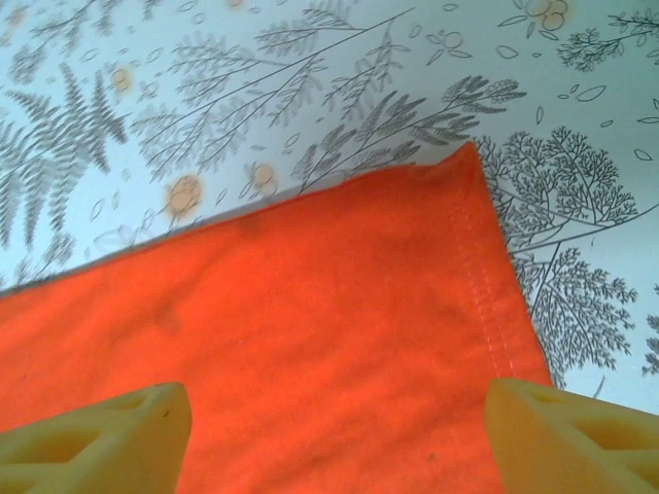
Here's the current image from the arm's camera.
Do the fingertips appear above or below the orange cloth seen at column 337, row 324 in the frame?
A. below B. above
A
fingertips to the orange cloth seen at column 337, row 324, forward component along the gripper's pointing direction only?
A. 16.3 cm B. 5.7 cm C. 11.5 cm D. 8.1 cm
D
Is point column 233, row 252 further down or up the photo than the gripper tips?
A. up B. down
A
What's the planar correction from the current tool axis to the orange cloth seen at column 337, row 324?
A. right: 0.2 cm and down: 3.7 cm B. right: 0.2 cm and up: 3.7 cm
A
